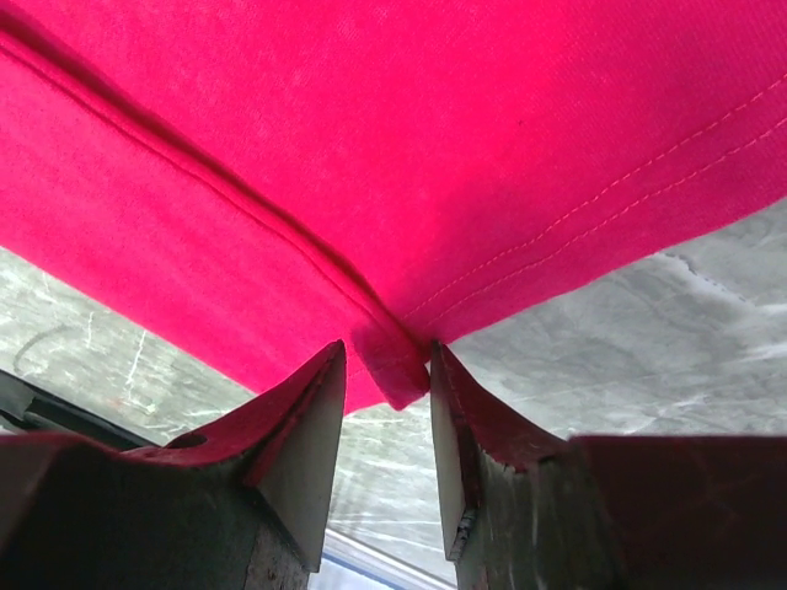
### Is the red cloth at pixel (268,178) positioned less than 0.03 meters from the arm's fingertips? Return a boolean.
false

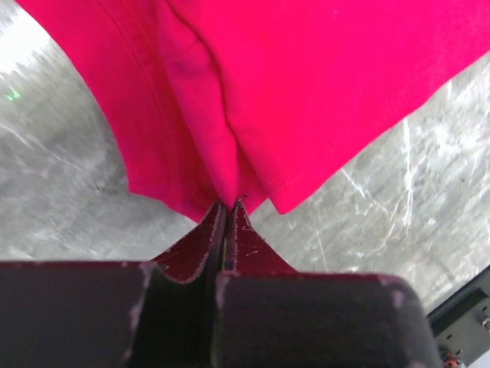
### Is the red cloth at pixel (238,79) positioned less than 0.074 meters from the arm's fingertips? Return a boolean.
true

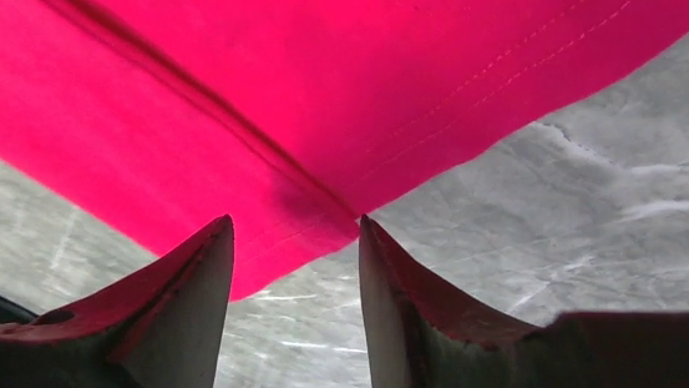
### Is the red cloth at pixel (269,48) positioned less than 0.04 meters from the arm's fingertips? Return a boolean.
false

